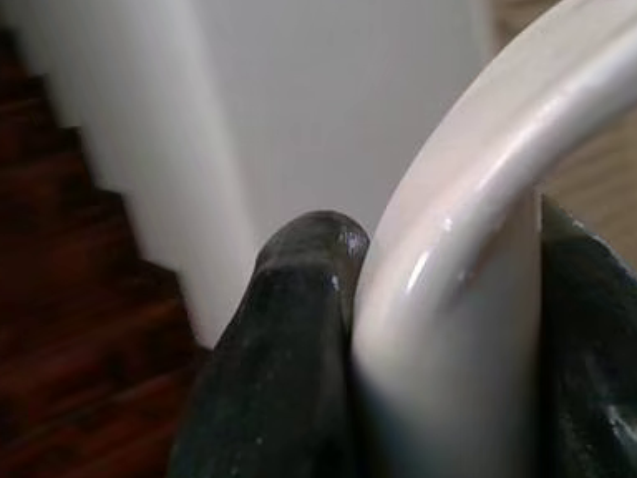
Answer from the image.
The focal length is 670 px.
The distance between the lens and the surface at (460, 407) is 6.2 centimetres.
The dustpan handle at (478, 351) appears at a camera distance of 6.0 centimetres.
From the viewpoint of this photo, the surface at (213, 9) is 88.7 centimetres away.
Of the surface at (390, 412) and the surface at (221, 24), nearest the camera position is the surface at (390, 412).
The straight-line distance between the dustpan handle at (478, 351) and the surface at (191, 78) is 91.1 centimetres.
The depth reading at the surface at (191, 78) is 92.1 centimetres.
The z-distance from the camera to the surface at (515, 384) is 6.3 centimetres.
